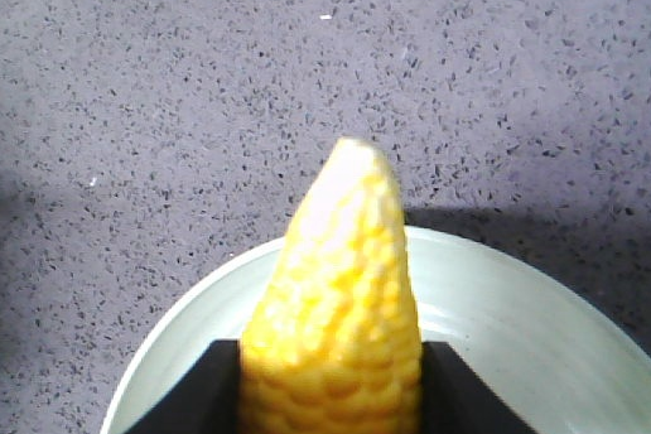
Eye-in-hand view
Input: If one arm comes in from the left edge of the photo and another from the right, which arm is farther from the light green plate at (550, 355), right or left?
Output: Left
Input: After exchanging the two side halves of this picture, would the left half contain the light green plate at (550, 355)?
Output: Yes
